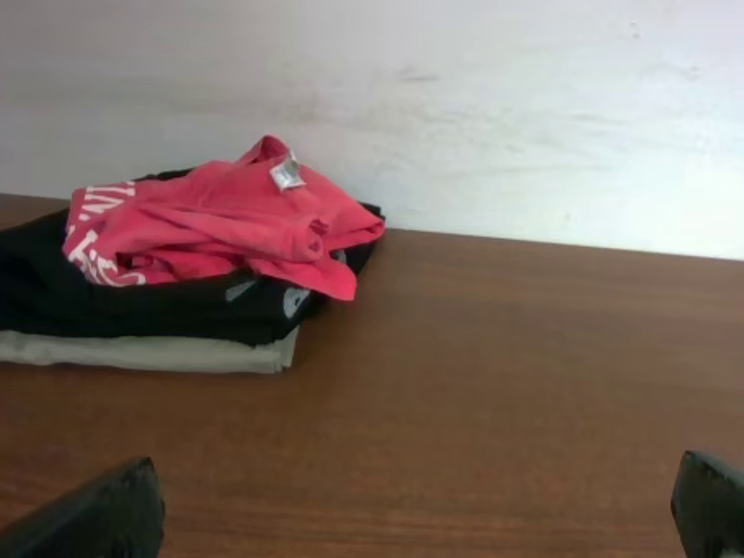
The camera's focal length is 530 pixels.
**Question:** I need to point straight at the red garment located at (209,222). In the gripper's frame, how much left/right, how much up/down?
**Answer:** left: 6.4 inches; down: 2.1 inches

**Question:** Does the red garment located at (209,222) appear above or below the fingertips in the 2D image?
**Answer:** above

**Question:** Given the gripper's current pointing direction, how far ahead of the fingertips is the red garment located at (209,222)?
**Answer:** roughly 12.3 inches

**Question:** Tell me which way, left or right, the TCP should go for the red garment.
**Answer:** left

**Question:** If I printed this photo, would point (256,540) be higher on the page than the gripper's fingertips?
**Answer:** no

